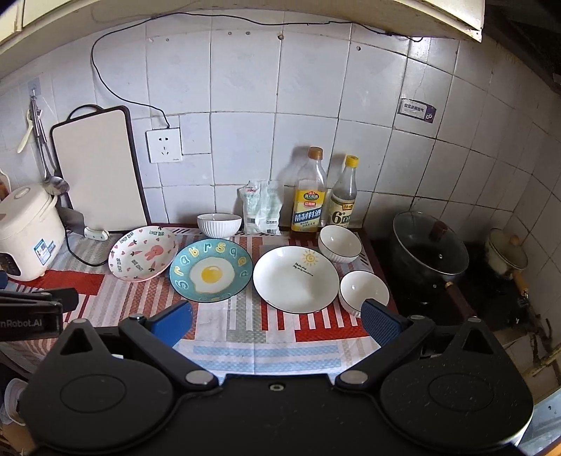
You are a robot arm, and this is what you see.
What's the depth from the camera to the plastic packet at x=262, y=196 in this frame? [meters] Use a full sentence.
The camera sees the plastic packet at x=262, y=196 at a depth of 0.693 m.
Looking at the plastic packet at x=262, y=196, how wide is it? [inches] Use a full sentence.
The estimated width of the plastic packet at x=262, y=196 is 4.0 in.
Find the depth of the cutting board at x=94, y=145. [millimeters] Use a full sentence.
From the lens, the cutting board at x=94, y=145 is about 526 mm away.
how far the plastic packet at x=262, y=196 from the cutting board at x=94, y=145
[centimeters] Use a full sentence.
The straight-line distance between the plastic packet at x=262, y=196 and the cutting board at x=94, y=145 is 48.6 cm.
